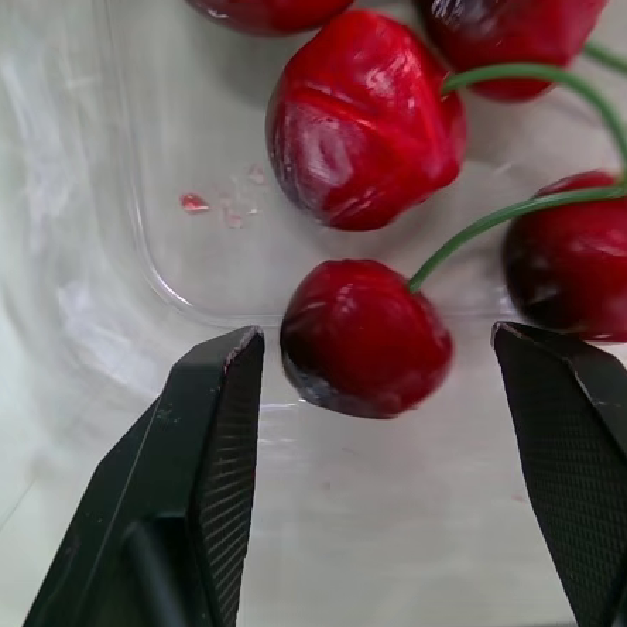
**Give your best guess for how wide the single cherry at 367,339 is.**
Approx. 31 mm.

